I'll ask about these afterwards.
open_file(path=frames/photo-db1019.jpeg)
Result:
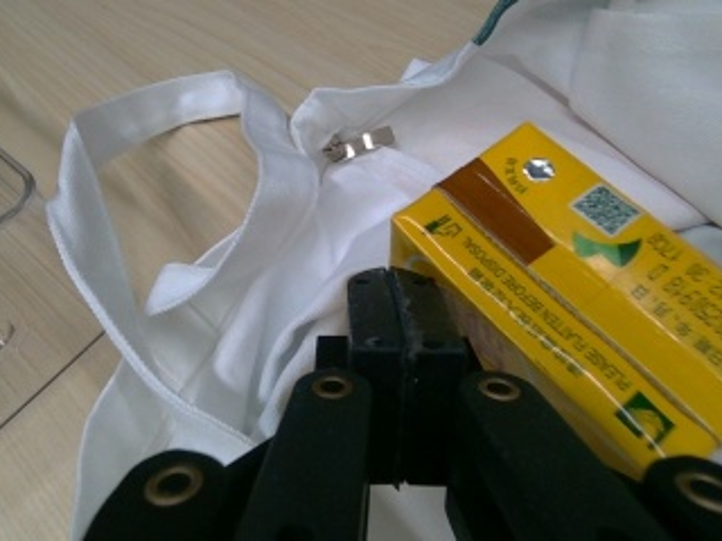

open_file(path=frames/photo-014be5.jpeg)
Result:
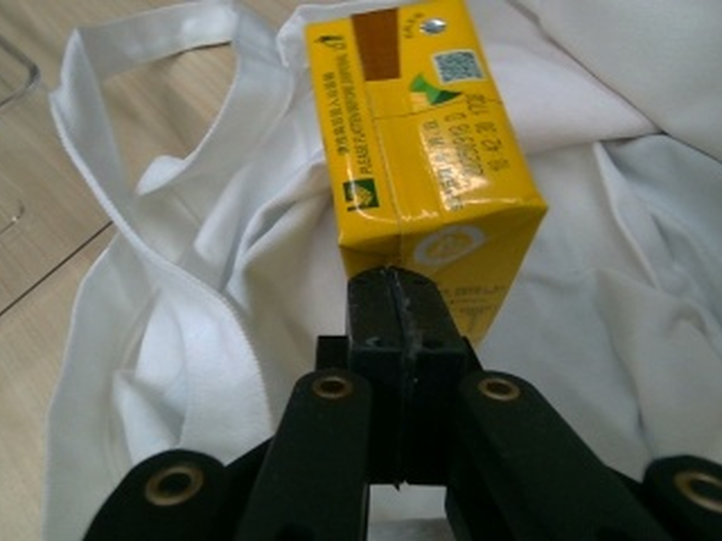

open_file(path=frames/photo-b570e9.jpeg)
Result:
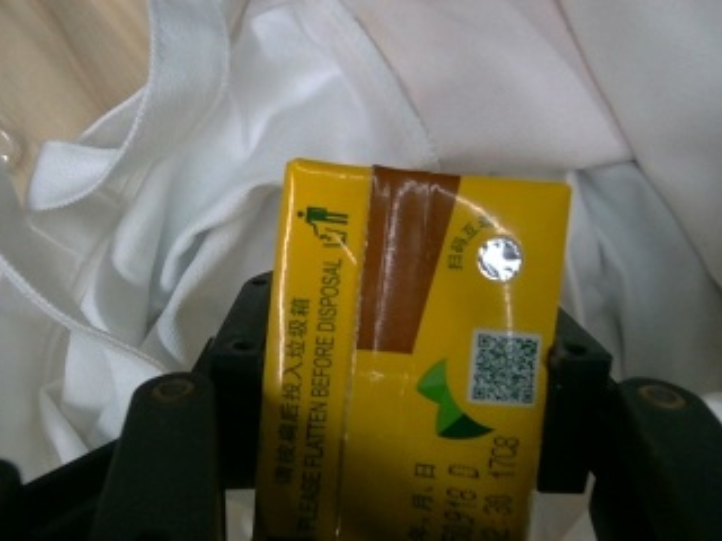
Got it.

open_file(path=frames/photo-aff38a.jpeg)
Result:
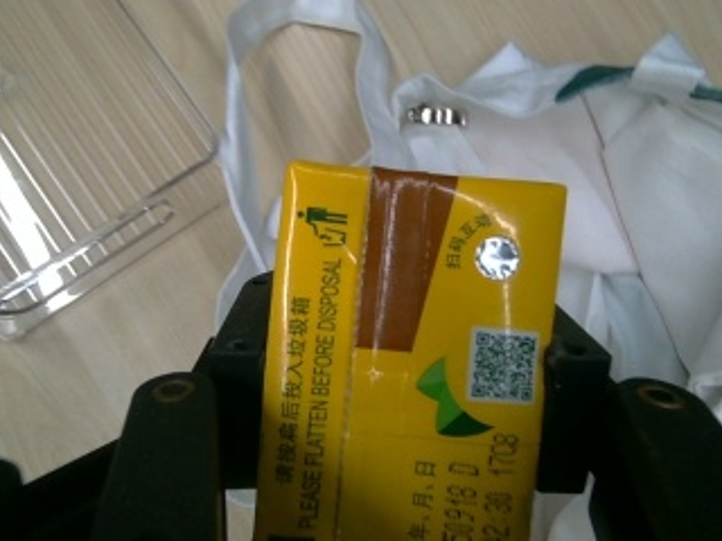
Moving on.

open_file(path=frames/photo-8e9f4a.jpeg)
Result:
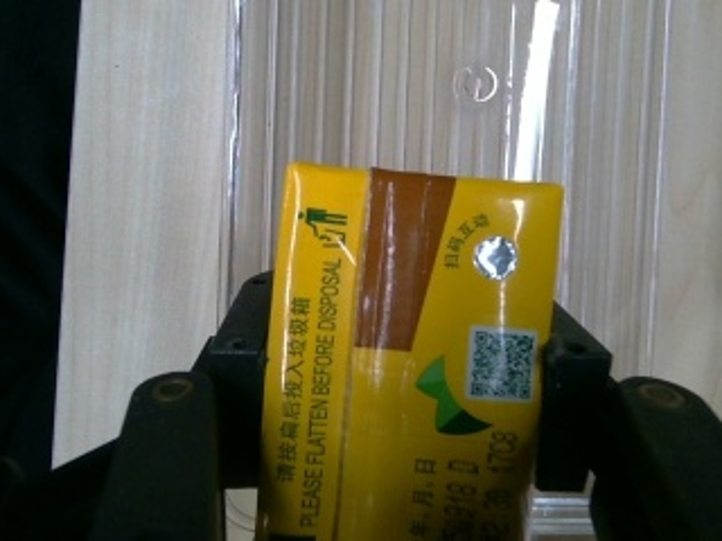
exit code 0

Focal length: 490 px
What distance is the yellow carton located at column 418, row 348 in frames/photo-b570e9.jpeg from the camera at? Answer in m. Looks like 0.072m.
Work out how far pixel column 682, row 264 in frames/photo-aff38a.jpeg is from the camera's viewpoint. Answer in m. The depth is 0.247m.
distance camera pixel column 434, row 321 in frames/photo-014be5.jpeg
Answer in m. Depth: 0.081m.
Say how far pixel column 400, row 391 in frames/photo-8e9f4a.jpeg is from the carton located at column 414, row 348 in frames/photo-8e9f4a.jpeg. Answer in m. Straight line: 0.007m.
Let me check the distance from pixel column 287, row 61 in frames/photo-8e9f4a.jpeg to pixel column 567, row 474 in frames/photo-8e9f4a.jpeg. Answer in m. Somewhere around 0.160m.
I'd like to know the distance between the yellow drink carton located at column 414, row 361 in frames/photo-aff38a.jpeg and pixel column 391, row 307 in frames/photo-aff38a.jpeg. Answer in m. My estimate is 0.009m.
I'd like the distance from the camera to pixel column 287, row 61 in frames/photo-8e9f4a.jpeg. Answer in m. 0.179m, roughly.
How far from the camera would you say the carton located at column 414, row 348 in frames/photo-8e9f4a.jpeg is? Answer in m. About 0.072m.
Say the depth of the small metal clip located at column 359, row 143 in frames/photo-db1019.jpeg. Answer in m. 0.224m or so.
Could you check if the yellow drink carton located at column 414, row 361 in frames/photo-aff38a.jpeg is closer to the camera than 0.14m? Yes
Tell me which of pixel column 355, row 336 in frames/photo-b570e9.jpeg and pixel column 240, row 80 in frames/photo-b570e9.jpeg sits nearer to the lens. pixel column 355, row 336 in frames/photo-b570e9.jpeg
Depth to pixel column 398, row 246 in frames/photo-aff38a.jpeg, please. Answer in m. Pixel column 398, row 246 in frames/photo-aff38a.jpeg sits about 0.072m away.
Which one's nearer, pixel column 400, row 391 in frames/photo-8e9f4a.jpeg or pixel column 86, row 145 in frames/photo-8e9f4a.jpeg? Pixel column 400, row 391 in frames/photo-8e9f4a.jpeg is closest.
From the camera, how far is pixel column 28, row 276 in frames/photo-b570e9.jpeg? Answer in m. Looks like 0.128m.
